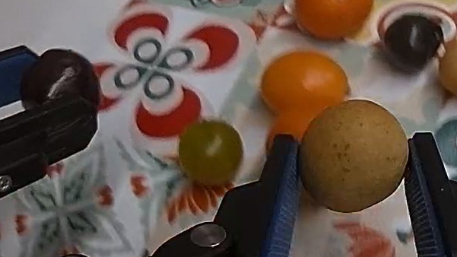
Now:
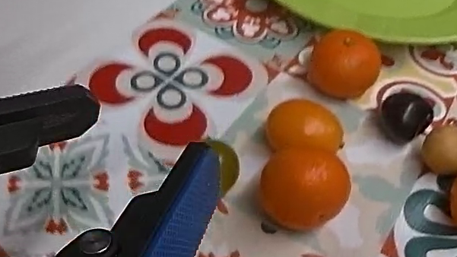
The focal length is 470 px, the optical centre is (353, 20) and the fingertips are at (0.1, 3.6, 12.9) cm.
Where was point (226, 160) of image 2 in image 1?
[229, 139]
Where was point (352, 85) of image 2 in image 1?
[346, 22]
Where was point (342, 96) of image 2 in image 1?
[339, 37]
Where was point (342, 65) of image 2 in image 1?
[330, 2]
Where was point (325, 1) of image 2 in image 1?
out of view
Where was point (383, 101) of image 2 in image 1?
[385, 32]
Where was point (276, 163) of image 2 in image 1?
[280, 128]
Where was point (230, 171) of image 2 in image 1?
[234, 151]
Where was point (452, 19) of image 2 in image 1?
out of view
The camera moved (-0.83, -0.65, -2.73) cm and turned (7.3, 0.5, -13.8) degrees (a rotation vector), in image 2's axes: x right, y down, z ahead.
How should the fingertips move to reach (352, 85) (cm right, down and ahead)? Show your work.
Match in image 1: (346, 22)
Lens distortion: small
Corrected for the turn = (346, 22) rotated by (-7.3, -0.5, 13.8) degrees = (334, 79)
Parallax in x = 334 − 352 = -18 px
Pixels from centre = 334 − 353 = -19 px
Depth = (focal length × move right − pixels from centre × move ahead) / parallax = (470 × (-0.83) − (-19) × (-2.73)) / (-18) = (-390.1 − 51.87) / (-18) = -441.97 / (-18) = 24.6 cm
Right of the camera = (x − centre x) × depth / focal length = (352 − 353) × 24.6 / 470 = -0.1 cm
Down from the camera = (y − centre y) × depth / focal length = (85 − 20) × 24.6 / 470 = 3.4 cm
From the fingertips = (right, down, depth) − fingertips = (-0.1, 3.4, 24.6) − (0.1, 3.6, 12.9) = (-0.2, -0.2, 11.7) cm
If I closed now, would that point be between the fingertips? no
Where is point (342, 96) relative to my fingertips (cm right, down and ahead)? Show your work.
Match in image 1: (339, 37)
Lens distortion: small
Corrected for the turn = (339, 37) rotated by (-7.3, -0.5, 13.8) degrees = (324, 93)
Parallax in x = 324 − 342 = -18 px
Pixels from centre = 324 − 353 = -29 px
Depth = (focal length × move right − pixels from centre × move ahead) / parallax = (470 × (-0.83) − (-29) × (-2.73)) / (-18) = (-390.1 − 79.17) / (-18) = -469.27 / (-18) = 26.1 cm
Right of the camera = (x − centre x) × depth / focal length = (342 − 353) × 26.1 / 470 = -0.6 cm
Down from the camera = (y − centre y) × depth / focal length = (96 − 20) × 26.1 / 470 = 4.2 cm
From the fingertips = (right, down, depth) − fingertips = (-0.6, 4.2, 26.1) − (0.1, 3.6, 12.9) = (-0.7, 0.6, 13.2) cm
If I closed now, would that point be between the fingertips? no
